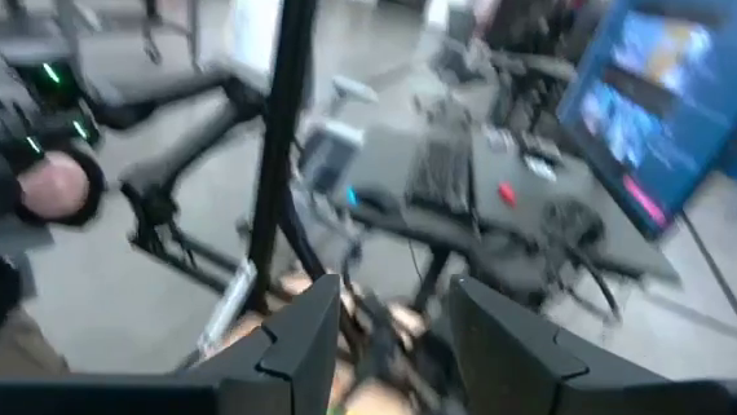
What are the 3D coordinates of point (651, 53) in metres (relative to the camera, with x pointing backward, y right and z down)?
(-0.883, 0.578, -0.315)

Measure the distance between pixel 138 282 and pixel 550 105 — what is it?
10.161 ft

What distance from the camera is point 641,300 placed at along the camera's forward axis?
2.76 m

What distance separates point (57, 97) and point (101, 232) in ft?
5.44

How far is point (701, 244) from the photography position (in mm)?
3714

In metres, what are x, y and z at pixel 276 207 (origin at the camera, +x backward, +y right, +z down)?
(-0.604, -0.134, 0.000)

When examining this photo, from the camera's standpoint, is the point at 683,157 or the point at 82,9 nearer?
the point at 683,157

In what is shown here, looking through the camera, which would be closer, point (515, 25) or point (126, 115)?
point (126, 115)

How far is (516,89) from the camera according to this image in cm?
348.0

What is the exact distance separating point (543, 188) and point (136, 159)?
90.51 inches

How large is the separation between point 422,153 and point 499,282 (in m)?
0.93

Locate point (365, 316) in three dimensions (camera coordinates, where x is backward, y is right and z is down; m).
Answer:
(-0.413, -0.004, 0.107)

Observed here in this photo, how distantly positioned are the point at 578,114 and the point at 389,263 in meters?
1.27

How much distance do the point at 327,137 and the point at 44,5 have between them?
294.8cm

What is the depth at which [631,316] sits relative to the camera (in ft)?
8.51

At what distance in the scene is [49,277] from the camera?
1.62 m

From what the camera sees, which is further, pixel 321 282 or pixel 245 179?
pixel 245 179

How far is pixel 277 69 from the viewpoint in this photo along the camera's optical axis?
515 millimetres

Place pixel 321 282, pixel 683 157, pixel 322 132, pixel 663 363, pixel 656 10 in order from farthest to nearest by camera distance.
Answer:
pixel 663 363 → pixel 322 132 → pixel 656 10 → pixel 683 157 → pixel 321 282

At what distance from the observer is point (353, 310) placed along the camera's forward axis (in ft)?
1.40

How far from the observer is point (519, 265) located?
383mm

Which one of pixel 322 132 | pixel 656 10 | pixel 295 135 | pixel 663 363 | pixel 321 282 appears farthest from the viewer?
pixel 663 363

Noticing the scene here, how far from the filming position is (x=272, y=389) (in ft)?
0.17
